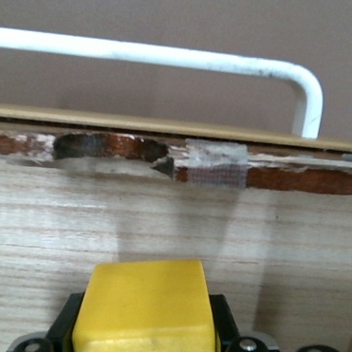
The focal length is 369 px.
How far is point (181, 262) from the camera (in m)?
0.17
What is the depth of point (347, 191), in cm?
12.6
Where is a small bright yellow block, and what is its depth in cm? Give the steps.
Position in the image: (141, 332)
Edges: (72, 335), (215, 330)
Span in the image = √((215 − 72)² + (335 − 330)²) = 143 px
Actual span ≈ 5.0 cm
Depth = focal length × actual span / span in the image = 369 × 5.0 / 143 = 12.9 cm
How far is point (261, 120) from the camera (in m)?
0.31
